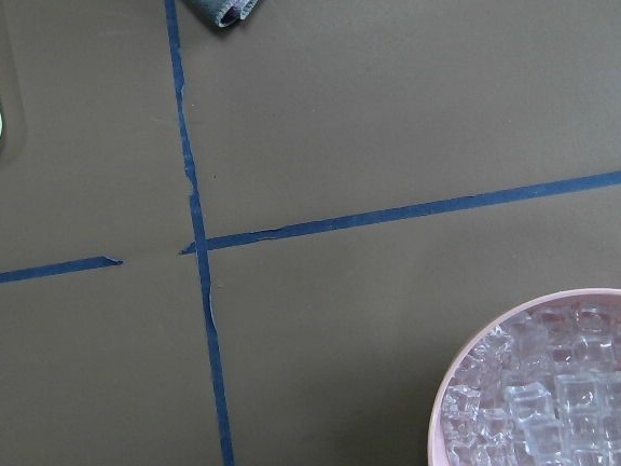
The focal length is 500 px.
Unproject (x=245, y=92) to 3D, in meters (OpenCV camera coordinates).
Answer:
(-0.057, -0.123, 0.432)

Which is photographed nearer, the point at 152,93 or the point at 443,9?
the point at 443,9

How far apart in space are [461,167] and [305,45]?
0.168 meters

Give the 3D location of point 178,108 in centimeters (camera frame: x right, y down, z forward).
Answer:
(-11.8, -11.1, 44.1)

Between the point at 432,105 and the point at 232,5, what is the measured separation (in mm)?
188

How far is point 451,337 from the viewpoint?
402 mm

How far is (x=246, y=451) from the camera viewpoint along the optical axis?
0.425 meters

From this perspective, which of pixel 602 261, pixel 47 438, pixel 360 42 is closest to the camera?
pixel 602 261

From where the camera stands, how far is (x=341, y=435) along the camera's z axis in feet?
1.356

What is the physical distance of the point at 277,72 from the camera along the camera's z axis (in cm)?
42.9

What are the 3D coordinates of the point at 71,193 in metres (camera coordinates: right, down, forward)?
(-0.219, -0.036, 0.454)

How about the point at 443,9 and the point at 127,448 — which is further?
the point at 127,448

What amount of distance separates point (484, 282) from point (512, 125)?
12.7 centimetres

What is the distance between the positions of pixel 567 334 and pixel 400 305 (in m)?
0.122

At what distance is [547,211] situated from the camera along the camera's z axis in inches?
15.52

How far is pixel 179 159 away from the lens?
17.31 inches

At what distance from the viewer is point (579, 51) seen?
39.3 cm

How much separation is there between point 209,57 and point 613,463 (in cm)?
43.5

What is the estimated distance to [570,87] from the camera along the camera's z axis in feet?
1.292

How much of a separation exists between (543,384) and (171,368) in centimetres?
29.5

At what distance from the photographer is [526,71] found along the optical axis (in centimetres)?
39.9

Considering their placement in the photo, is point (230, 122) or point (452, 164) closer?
point (452, 164)

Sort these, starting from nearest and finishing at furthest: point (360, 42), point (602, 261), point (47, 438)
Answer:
point (602, 261)
point (360, 42)
point (47, 438)
